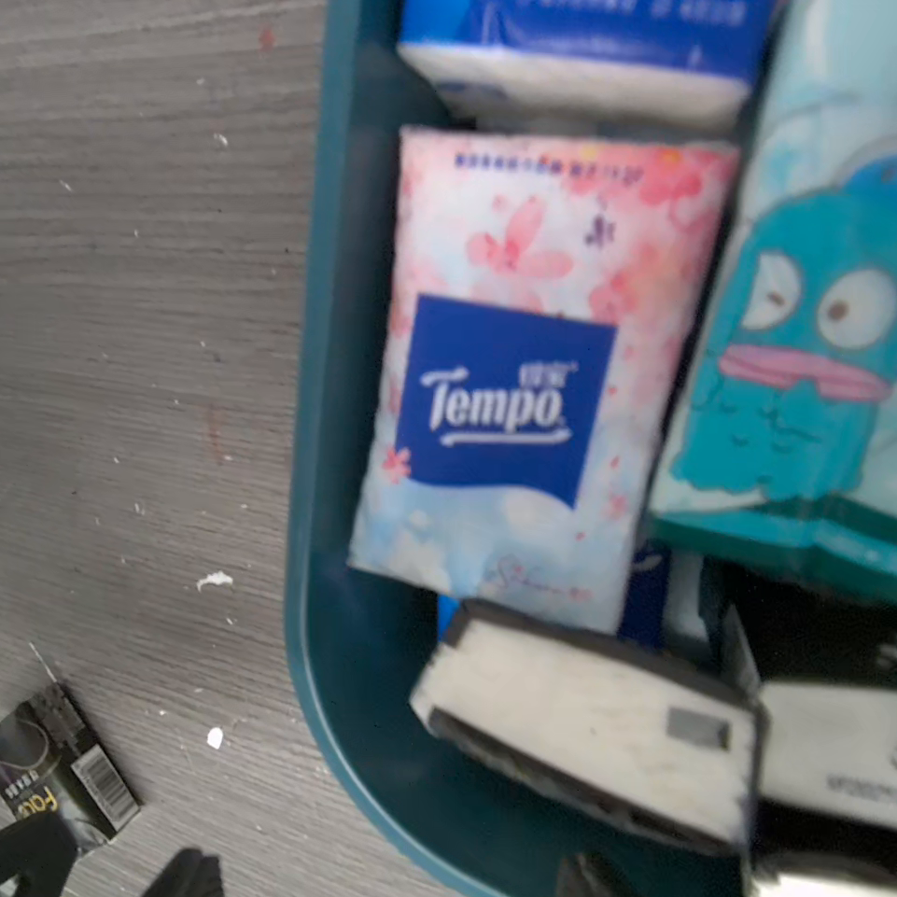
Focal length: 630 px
- Is the blue packet @ [585, 33] right of the gripper or left of it?
- right
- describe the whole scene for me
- A teal bin with rounded corners sits on a grey wood-grain surface and holds several soft packs, including a floral one and one with a cartoon character. A small dark packet with a barcode lies outside the bin at lower left, and white specks are scattered over the surface. Dark gripper tips show along the bottom edge.
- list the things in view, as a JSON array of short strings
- ["teal bin", "pink and white tissue packet", "blue and white packet", "teal packet with cartoon character", "black and white packs", "small dark packet with barcode", "grey wood-grain surface", "dark gripper tips"]
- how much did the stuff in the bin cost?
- Can't tell from a photo.
- Left/right offset of the pink-white Tempo packet @ [515, 383] with respect to the end effector?
- 1.7 cm to the right
- Does the hand have to go higher or lower in its camera image to point at the pink-white Tempo packet @ [515, 383]?
- up
- The blue packet @ [585, 33] relative to the end effector axis, up/down, as seen from the wrist camera?
- 10.5 cm up
